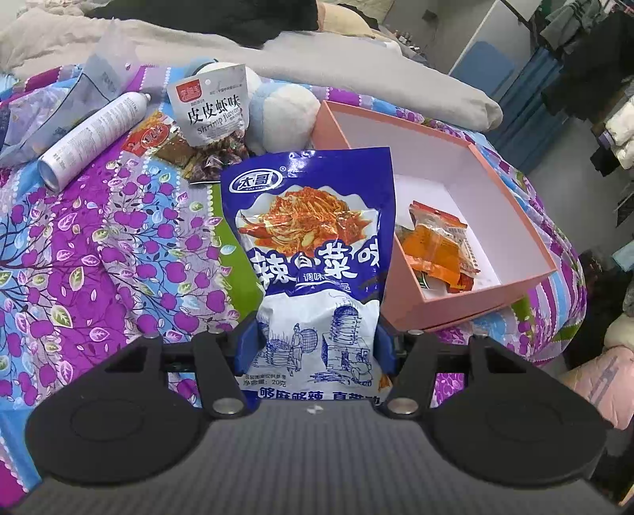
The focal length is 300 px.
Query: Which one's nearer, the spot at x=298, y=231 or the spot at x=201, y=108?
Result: the spot at x=298, y=231
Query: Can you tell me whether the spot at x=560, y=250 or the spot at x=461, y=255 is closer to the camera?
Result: the spot at x=461, y=255
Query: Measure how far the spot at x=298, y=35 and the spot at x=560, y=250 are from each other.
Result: approx. 40.2in
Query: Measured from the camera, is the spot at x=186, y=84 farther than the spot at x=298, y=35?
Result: nope
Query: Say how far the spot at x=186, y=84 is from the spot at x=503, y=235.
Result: approx. 21.9in
